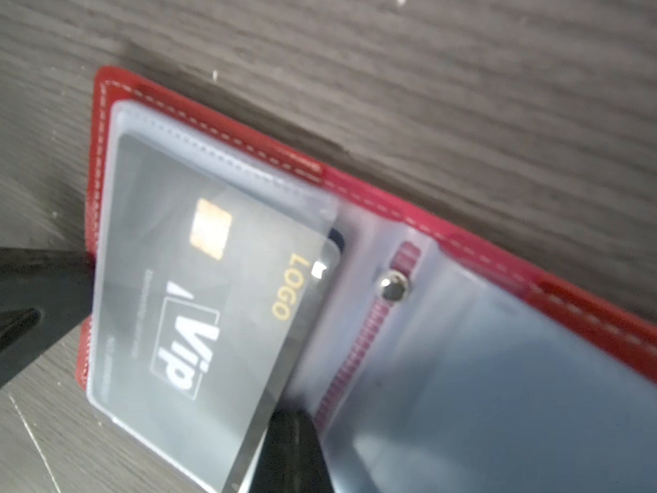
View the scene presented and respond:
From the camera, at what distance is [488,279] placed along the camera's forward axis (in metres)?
0.072

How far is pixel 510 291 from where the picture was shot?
71 millimetres

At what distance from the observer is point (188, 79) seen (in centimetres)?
7.7

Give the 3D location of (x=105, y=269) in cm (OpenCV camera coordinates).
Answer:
(-6.0, 0.6, 9.2)

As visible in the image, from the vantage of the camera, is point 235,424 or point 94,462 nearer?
point 235,424

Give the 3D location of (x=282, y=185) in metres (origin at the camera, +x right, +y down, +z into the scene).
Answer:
(-0.009, -0.011, 0.071)

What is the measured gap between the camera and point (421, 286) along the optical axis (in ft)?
0.246

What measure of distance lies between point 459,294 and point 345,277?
2.2 cm

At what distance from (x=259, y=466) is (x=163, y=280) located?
0.045 metres

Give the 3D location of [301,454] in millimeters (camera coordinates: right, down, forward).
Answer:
(-6, 41, 79)

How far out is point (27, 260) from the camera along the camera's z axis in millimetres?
86

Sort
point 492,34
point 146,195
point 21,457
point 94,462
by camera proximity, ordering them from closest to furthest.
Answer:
point 492,34, point 146,195, point 94,462, point 21,457

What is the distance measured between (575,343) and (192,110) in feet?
0.288

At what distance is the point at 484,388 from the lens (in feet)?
0.254

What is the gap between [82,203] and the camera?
3.95 inches

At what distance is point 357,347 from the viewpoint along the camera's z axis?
0.082 metres

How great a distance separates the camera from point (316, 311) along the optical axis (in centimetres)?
7.8

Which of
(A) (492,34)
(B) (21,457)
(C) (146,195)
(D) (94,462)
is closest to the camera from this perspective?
(A) (492,34)

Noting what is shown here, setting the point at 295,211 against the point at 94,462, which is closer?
the point at 295,211

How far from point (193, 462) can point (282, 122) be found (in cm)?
9.1

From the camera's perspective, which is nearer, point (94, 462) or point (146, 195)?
point (146, 195)

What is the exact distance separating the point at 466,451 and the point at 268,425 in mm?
44

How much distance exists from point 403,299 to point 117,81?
0.267ft
